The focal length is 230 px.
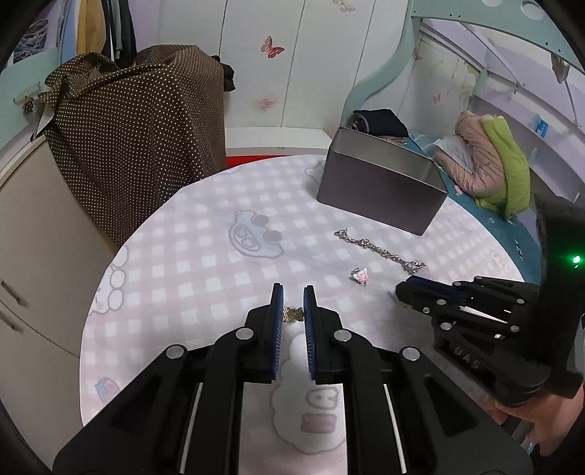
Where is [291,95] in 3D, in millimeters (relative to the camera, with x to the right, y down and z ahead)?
(-7, -802, 1115)

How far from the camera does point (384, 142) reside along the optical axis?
269 mm

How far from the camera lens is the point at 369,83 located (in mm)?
1085

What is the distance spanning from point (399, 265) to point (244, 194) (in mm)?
186

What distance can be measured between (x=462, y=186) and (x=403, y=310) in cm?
126.1

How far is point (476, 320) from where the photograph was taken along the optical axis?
95 millimetres

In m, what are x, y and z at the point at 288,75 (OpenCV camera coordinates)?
(-0.025, -0.883, 1.016)

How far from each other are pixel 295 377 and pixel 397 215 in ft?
0.657

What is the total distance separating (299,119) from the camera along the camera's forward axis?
123.6 cm

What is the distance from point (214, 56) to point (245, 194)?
2.772 ft

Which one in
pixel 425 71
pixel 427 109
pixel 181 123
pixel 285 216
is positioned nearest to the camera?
pixel 285 216

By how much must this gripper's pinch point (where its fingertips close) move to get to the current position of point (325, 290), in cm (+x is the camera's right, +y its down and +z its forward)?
(2.7, 1.1, 5.1)

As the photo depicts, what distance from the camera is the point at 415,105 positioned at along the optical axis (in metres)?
1.226

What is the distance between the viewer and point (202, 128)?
586 millimetres

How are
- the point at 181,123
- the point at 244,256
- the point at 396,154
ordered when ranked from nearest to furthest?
the point at 244,256
the point at 396,154
the point at 181,123

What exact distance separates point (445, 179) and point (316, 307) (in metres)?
1.353

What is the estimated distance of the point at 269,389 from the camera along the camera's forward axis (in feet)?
0.398

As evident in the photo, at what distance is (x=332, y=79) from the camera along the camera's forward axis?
1065mm

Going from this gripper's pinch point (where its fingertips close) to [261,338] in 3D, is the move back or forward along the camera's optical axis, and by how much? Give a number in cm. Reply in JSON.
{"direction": "back", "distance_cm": 5.1}

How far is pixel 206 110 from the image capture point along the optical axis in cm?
59.1

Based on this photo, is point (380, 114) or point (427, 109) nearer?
point (380, 114)

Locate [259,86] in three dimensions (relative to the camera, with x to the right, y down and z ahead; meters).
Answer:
(-0.184, -0.820, 1.036)

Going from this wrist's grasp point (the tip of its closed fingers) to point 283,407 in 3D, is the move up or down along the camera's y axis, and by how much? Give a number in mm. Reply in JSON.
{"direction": "down", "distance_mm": 76}

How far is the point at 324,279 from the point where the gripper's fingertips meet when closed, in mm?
64

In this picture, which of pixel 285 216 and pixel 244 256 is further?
pixel 285 216

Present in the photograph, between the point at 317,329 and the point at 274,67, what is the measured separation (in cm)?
129.8

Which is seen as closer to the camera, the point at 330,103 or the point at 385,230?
the point at 385,230
